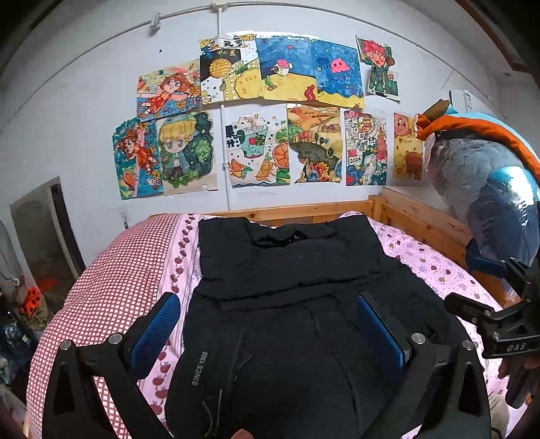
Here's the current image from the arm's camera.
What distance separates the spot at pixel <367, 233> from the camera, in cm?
56.7 cm

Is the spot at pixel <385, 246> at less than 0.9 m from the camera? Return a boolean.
true

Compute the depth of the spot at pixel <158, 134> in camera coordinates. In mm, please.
746 mm

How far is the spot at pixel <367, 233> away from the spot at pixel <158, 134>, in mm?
908 mm

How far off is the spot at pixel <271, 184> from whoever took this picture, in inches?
35.7 in

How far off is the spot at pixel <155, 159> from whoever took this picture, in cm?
78.9 cm

